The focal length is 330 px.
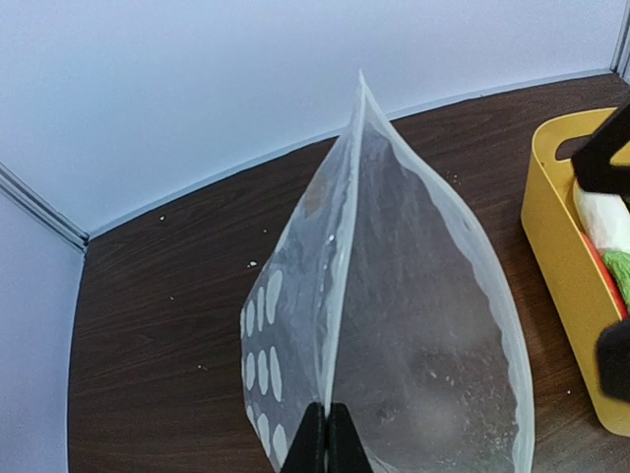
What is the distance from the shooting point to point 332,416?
0.08m

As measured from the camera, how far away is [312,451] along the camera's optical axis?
0.218 ft

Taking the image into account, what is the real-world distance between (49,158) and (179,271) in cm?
32.2

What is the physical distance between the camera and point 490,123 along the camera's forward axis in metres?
0.42

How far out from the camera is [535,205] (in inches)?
10.40

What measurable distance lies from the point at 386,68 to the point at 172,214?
401 mm

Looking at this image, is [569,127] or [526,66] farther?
[526,66]

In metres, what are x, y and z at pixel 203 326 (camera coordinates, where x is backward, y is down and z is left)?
(-0.378, 0.097, 0.146)

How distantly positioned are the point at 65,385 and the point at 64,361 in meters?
0.04

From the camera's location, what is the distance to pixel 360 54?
1.339ft

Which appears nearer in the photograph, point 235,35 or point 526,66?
point 235,35

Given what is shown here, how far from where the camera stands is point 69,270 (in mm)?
516

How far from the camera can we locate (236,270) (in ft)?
1.33

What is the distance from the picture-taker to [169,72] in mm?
374

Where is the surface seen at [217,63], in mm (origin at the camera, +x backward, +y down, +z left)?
(-382, -245, 142)

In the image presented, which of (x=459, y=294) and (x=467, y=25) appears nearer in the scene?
(x=459, y=294)

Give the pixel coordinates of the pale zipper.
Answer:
(340, 246)

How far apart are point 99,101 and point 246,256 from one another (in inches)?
12.63
